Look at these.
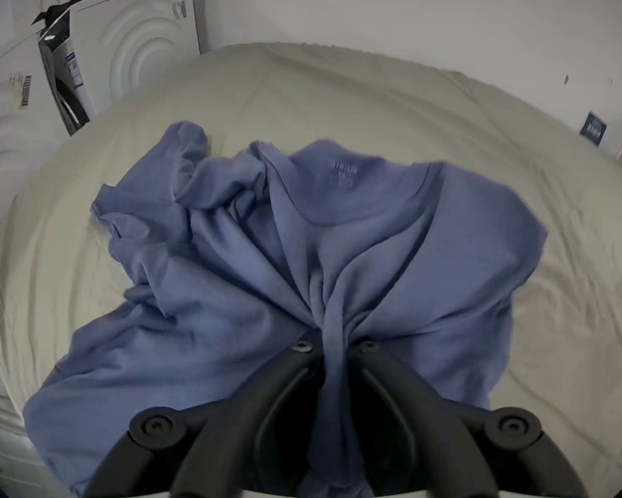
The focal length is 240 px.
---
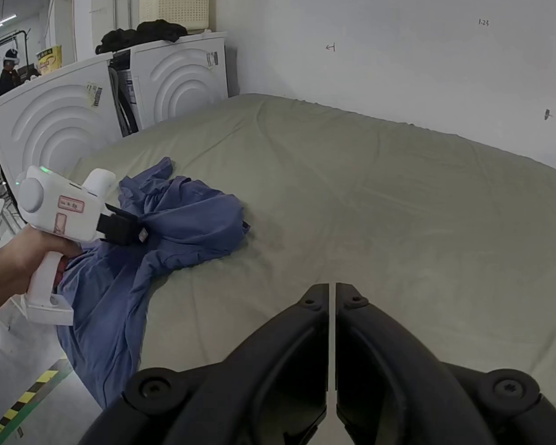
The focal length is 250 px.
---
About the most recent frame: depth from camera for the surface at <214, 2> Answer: Close to 45.4 inches.
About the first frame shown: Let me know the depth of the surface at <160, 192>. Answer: The depth is 7.0 inches.
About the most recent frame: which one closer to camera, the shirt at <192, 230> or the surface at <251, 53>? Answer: Looks like the shirt at <192, 230>.
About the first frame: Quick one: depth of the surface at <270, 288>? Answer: About 5.1 inches from the camera.
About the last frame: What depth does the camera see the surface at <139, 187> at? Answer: Estimated at 22.0 inches.
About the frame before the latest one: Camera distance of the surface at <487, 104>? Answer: Approximately 14.1 inches.
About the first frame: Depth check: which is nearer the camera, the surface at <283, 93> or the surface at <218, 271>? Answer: The surface at <218, 271> is nearer the lens.
